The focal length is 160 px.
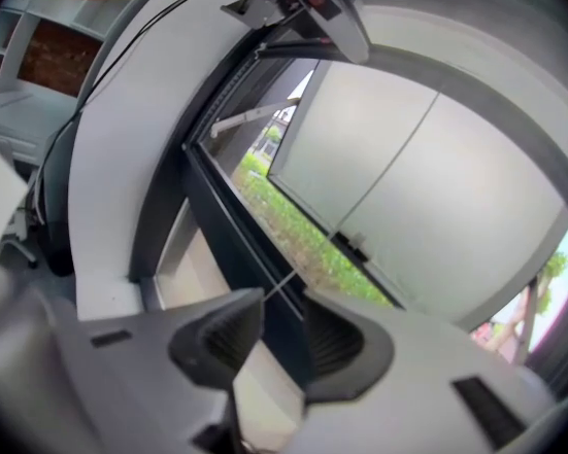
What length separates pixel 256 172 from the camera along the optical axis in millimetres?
2100

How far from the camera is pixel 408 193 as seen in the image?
320 millimetres

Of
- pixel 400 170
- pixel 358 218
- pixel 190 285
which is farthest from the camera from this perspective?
pixel 190 285

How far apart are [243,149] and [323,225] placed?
40.5 centimetres

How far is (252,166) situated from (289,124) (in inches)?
71.20

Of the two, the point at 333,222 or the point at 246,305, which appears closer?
the point at 246,305

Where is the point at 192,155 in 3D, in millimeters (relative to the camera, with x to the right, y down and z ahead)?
(-209, -160, 299)

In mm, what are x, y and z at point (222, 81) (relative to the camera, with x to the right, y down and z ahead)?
(-153, -362, 276)

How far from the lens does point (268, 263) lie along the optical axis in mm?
186

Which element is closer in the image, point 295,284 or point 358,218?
point 295,284

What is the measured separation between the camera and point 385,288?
35.9cm

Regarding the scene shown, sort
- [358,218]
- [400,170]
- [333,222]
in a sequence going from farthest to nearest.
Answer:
[333,222] → [358,218] → [400,170]

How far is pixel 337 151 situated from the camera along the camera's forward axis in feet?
1.385

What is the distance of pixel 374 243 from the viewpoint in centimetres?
39.8

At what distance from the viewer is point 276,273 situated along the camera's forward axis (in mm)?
180

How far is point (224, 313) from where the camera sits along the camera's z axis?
0.074 metres

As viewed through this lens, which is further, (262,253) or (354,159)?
(354,159)

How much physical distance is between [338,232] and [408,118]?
0.362 m

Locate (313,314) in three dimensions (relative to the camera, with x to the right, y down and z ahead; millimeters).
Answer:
(19, 57, 94)

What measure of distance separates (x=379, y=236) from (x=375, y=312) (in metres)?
0.384

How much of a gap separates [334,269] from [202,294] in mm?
850

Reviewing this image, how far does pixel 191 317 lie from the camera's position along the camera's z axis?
0.200ft

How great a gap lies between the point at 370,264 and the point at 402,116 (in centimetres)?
39.8
